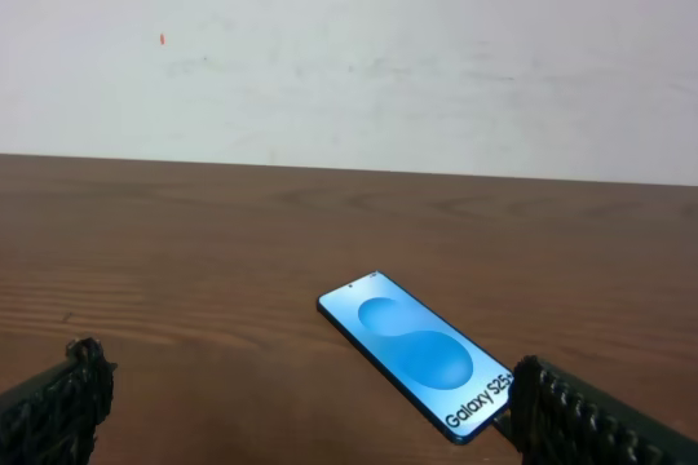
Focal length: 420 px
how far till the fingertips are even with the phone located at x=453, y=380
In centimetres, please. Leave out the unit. 14.5
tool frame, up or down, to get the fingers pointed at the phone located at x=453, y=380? down
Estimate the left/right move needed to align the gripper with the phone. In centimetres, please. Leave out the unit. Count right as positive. 9.9
